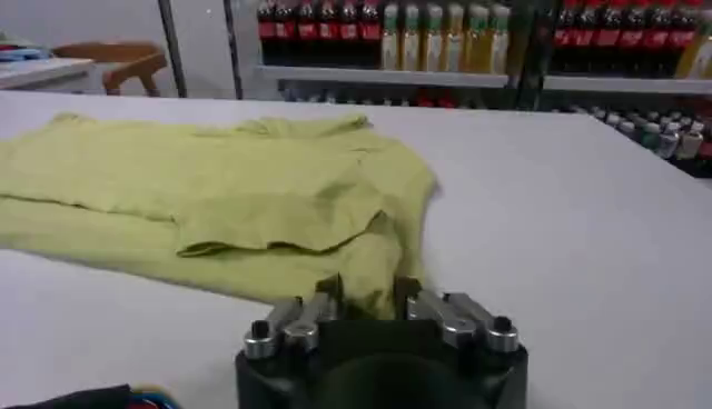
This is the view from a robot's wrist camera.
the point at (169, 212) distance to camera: 0.306 meters
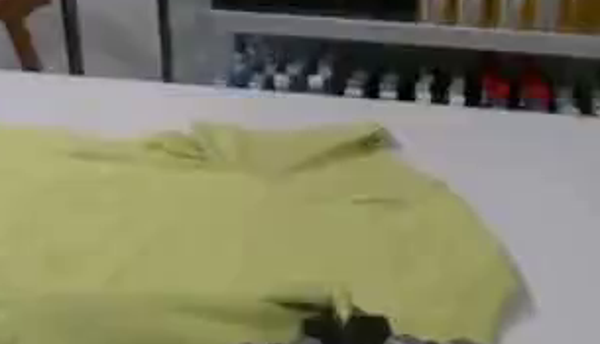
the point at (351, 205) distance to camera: 0.403 meters
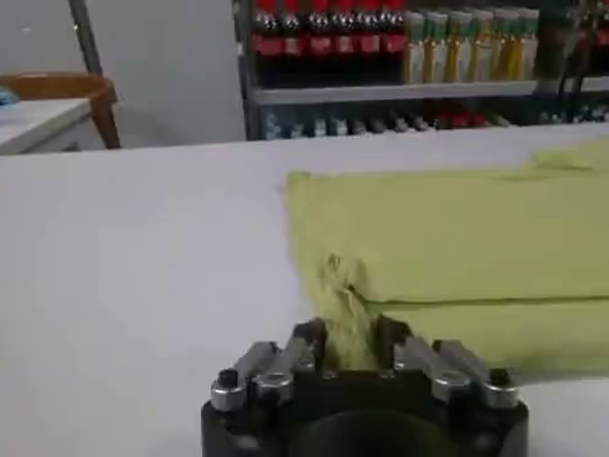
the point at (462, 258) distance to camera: 0.295 meters
